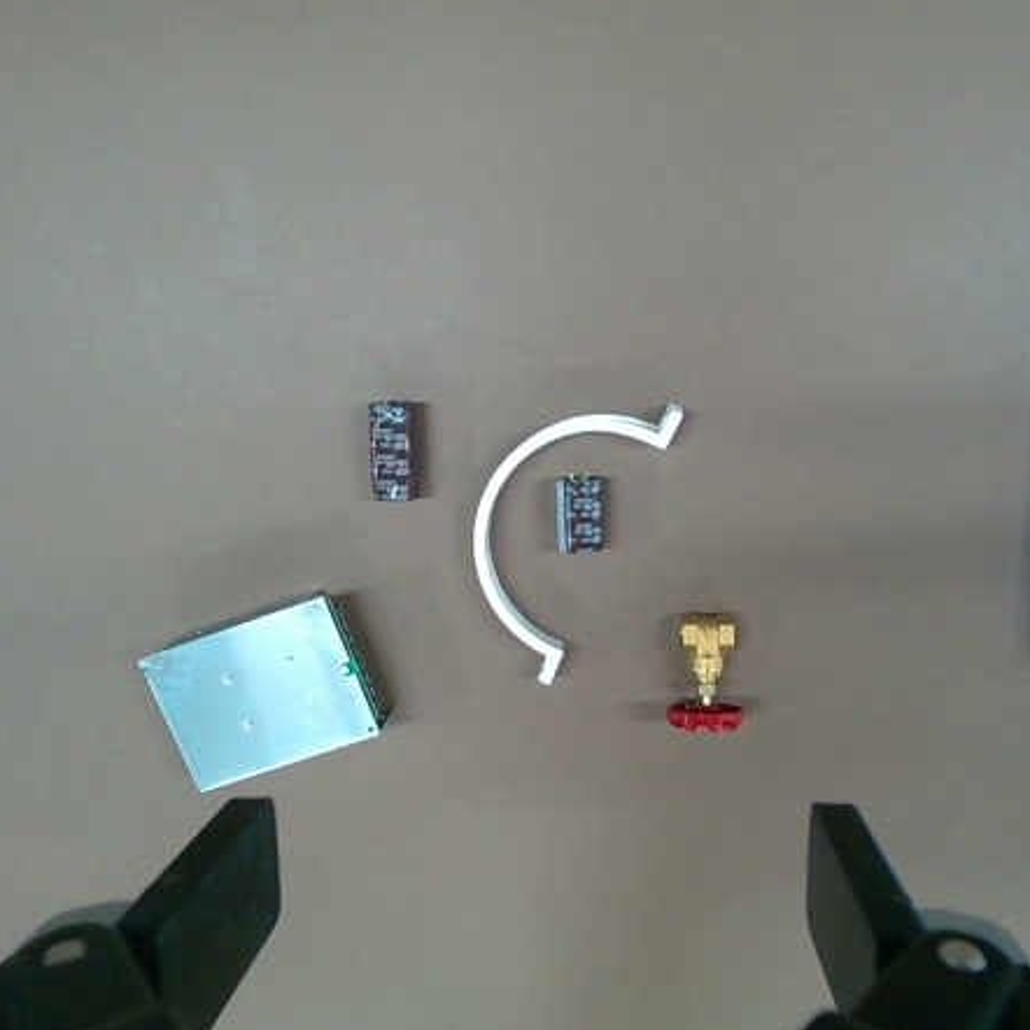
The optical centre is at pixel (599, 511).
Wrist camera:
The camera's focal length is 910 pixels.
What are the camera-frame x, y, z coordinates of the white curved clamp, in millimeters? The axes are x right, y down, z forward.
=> (22, -50, 561)
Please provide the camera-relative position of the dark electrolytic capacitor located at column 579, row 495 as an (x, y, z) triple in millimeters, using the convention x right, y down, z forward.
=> (-13, -10, 565)
